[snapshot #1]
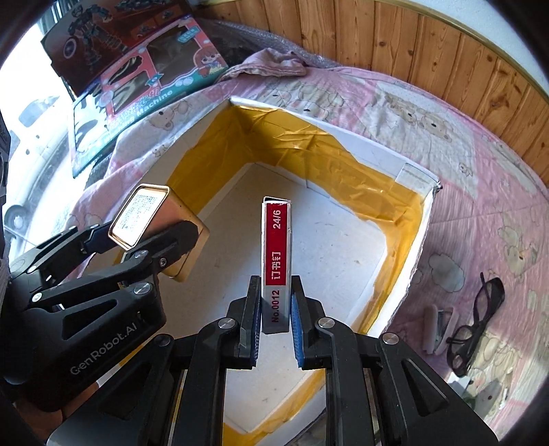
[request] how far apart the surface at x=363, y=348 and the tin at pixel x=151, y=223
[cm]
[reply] 12.0 cm
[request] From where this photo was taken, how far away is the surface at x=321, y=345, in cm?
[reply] 6.6 cm
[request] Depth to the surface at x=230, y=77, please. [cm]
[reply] 38.3 cm
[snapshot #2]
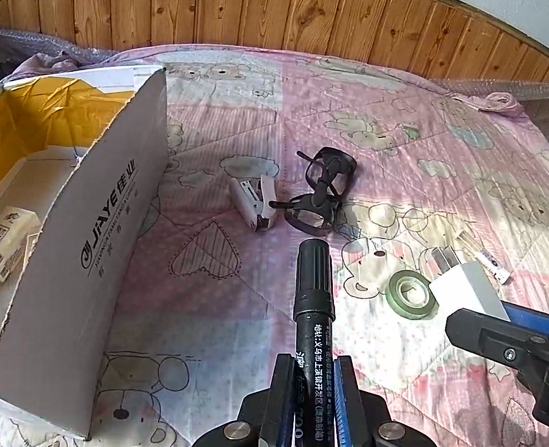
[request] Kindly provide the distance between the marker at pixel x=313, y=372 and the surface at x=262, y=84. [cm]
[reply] 54.1 cm
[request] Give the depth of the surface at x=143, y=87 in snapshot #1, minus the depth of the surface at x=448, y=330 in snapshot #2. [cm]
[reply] 22.5 cm
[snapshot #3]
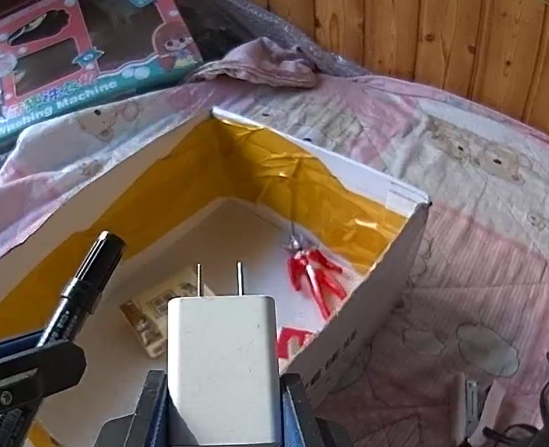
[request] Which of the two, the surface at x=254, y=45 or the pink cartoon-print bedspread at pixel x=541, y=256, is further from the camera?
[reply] the surface at x=254, y=45
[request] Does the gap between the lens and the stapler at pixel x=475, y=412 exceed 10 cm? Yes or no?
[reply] yes
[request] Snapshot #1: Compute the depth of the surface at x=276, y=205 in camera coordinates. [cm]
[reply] 9.5 cm
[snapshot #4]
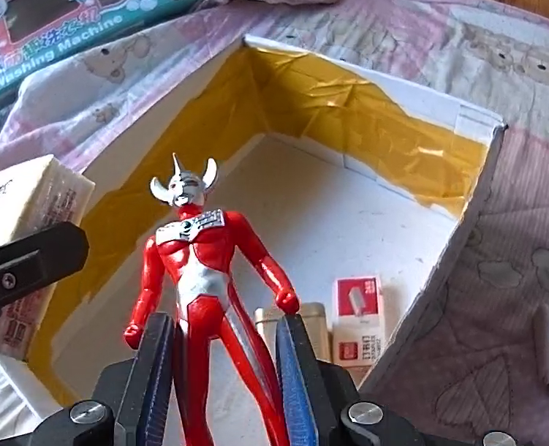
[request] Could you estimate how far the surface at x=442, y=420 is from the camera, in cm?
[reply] 27.4 cm
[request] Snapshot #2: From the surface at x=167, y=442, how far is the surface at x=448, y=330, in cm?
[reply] 19.0 cm
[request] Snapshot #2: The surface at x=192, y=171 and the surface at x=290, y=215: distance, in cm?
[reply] 13.6 cm
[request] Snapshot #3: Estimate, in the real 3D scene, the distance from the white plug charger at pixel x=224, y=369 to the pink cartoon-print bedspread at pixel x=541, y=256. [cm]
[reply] 43.6 cm
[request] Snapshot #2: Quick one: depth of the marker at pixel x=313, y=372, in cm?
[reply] 10.4 cm
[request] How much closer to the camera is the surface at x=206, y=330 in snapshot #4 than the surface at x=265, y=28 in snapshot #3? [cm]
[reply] 61.0 cm
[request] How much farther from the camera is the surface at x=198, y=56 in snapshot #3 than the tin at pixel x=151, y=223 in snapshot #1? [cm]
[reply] 52.9 cm
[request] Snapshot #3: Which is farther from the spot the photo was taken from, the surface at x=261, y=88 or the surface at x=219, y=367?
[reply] the surface at x=261, y=88
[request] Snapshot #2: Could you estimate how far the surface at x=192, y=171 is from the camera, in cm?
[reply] 37.9 cm
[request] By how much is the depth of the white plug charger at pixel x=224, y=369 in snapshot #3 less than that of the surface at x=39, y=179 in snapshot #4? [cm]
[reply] 3.5 cm
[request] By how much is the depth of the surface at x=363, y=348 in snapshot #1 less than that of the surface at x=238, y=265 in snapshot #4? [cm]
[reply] 30.5 cm
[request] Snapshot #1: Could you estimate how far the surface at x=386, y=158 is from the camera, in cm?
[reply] 14.6 cm
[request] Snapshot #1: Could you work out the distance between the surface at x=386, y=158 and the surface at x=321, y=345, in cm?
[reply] 14.7 cm
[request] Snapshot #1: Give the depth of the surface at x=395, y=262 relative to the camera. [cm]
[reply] 15.4 cm
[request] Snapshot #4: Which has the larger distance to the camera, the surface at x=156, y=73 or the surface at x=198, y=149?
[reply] the surface at x=156, y=73
